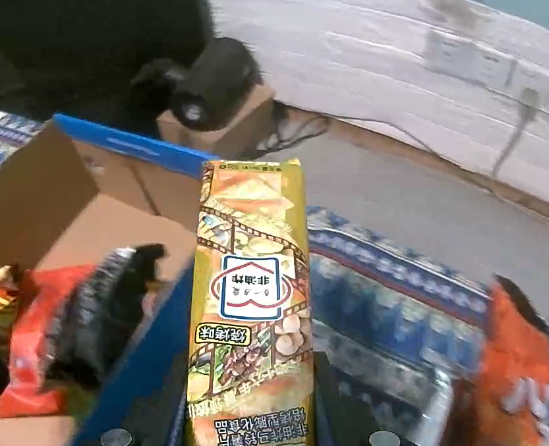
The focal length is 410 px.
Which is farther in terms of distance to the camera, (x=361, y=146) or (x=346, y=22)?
(x=361, y=146)

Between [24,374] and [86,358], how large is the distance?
0.139 m

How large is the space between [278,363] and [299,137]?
0.913 meters

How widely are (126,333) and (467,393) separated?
9.14 inches

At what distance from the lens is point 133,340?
19.8 centimetres

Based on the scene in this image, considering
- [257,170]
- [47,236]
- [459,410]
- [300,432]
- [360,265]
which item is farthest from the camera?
[47,236]

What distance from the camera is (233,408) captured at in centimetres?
9.3

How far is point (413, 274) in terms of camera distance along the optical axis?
0.316m

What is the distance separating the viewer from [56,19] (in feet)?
1.798

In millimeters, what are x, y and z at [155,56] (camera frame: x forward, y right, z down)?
(800, -250, -363)

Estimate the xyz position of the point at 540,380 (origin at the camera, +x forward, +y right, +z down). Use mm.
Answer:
(206, 173, 95)

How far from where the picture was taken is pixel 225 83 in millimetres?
840

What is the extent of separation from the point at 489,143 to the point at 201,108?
61.0cm

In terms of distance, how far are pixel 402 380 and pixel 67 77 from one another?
27.56 inches

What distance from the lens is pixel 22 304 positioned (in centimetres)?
31.2

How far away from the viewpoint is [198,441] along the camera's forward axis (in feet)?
0.286

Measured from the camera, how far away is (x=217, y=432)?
0.089 metres

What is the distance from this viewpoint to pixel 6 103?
58.4 centimetres

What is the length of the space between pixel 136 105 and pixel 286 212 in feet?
2.574

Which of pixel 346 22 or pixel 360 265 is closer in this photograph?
pixel 360 265

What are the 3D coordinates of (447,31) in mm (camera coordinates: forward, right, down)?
(645, 321, -358)

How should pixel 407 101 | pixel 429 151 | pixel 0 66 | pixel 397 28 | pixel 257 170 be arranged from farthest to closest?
1. pixel 429 151
2. pixel 407 101
3. pixel 397 28
4. pixel 0 66
5. pixel 257 170

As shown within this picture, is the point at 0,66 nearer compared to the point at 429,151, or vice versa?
the point at 0,66
